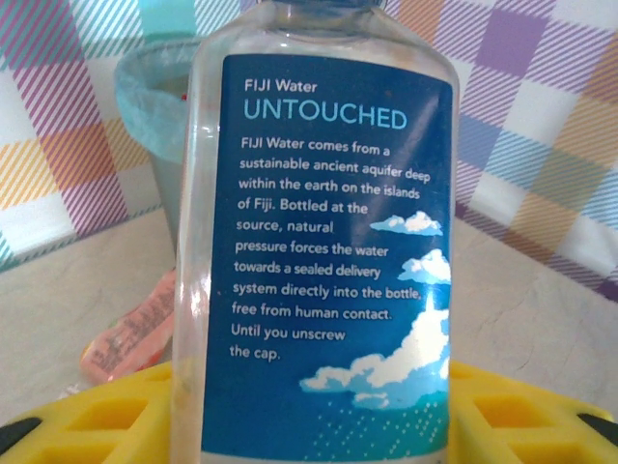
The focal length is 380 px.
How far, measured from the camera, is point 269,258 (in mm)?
58

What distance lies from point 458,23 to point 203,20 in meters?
0.435

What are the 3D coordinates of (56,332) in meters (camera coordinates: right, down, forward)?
(-0.311, 0.124, 0.472)

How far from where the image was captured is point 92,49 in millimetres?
507

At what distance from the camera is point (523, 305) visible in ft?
1.866

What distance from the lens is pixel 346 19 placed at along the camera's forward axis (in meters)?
0.066

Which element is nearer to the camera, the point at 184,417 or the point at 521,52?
the point at 184,417

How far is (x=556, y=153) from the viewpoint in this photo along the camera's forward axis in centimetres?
62.9

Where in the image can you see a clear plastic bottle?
[205,232]

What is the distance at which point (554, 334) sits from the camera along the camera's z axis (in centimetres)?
53.0

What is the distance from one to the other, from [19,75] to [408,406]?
592mm

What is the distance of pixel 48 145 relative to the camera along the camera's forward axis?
527 millimetres

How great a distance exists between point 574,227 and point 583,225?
15 millimetres

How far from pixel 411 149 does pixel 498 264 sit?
0.659m

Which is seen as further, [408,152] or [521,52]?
[521,52]

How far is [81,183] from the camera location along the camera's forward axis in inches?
23.03

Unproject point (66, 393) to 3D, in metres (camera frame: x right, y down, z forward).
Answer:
(-0.261, 0.176, 0.412)

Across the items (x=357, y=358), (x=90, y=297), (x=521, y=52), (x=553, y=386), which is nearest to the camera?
(x=357, y=358)
